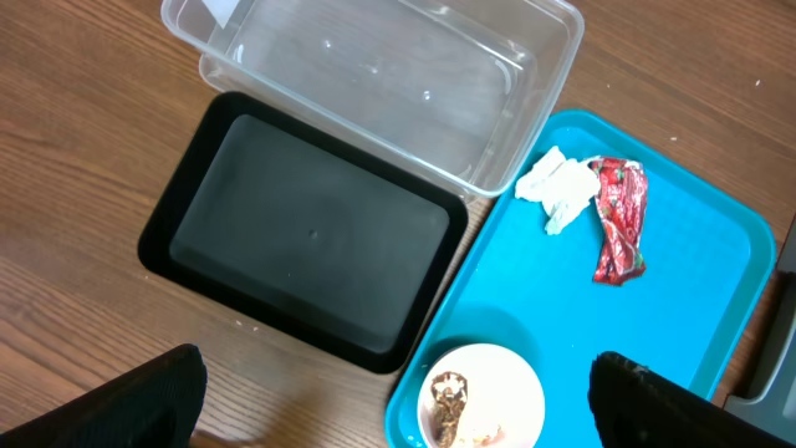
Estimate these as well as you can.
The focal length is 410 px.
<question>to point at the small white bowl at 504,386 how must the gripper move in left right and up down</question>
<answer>10.5 centimetres right, then 24.7 centimetres down</answer>
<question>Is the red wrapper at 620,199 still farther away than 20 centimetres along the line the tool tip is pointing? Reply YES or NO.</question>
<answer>YES</answer>
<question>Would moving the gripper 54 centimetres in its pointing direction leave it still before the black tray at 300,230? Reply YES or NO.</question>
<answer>NO</answer>
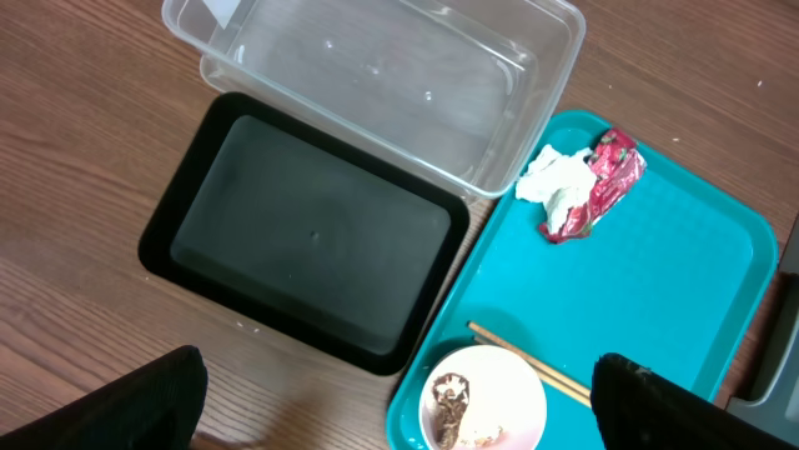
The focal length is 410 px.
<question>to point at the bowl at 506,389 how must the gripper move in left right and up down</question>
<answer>10.5 centimetres right, then 24.8 centimetres down</answer>
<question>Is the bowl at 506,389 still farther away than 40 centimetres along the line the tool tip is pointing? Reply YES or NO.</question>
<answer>NO</answer>
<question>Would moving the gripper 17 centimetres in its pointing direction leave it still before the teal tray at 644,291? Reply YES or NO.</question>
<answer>YES</answer>
